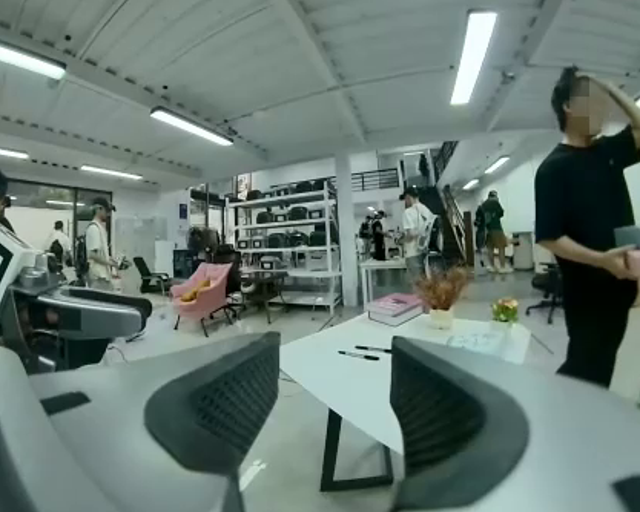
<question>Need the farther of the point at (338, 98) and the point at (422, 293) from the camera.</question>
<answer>the point at (338, 98)</answer>
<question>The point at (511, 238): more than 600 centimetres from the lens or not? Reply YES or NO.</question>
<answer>NO</answer>
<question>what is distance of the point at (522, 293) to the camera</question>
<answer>289 centimetres</answer>
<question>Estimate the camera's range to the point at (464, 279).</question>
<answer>79 centimetres</answer>
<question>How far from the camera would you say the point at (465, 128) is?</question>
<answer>284 centimetres</answer>
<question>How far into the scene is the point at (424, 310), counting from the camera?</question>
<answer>107 centimetres</answer>
